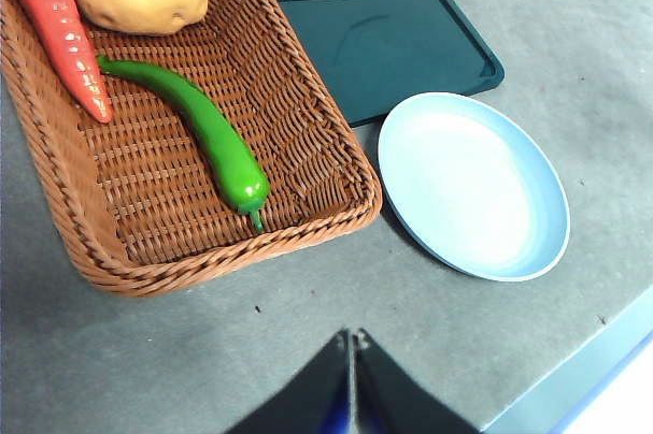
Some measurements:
Q1. A curtain drawn sideways across the camera's view hides the orange-red carrot sooner than the glossy green pepper located at <204, 128>. Was it drawn from the left or right?
A1. left

Q2. If someone viewed this photo upside down, would the glossy green pepper located at <204, 128> look lower than the tan potato to them?
A2. no

Q3. After mirroring the image left-to-right, would the glossy green pepper located at <204, 128> sit to the right or left of the orange-red carrot?
A3. left

Q4. Which direction, left or right, would a camera pan that heads away from the tan potato?
A4. right

Q5. Would someone who claims the tan potato lies left of the image centre be mistaken?
A5. no

